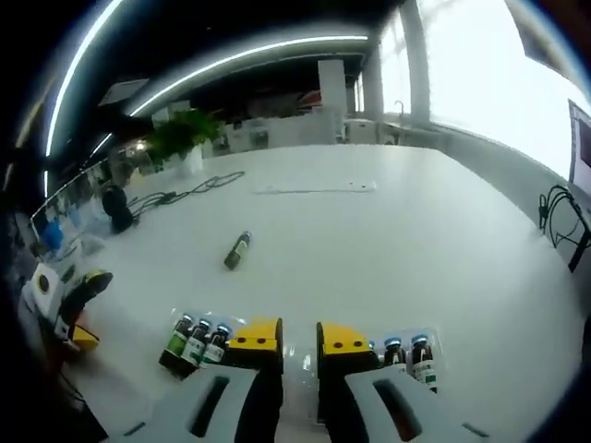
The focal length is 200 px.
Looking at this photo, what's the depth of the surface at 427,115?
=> Looks like 142.5 cm.
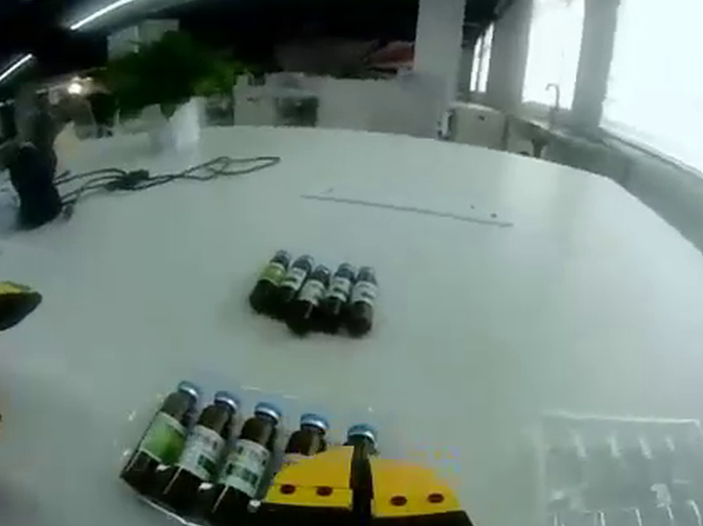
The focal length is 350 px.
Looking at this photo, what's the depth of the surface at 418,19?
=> Looks like 406.5 cm.
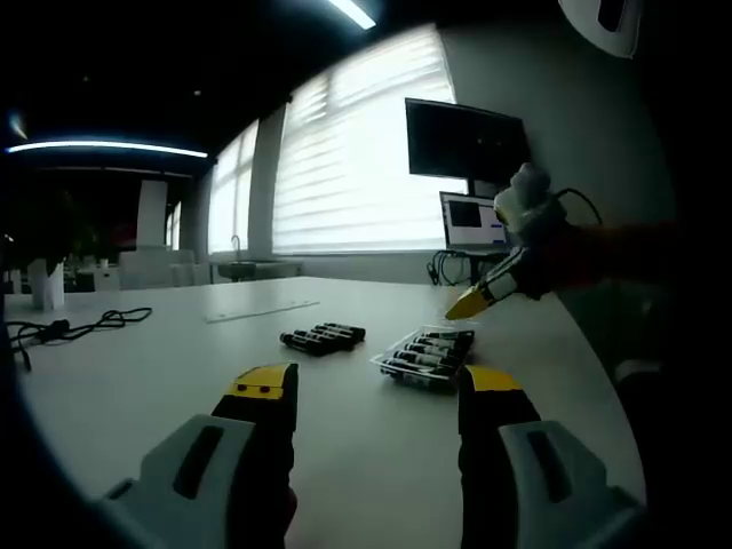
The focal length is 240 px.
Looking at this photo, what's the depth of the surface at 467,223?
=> Looks like 93.9 cm.
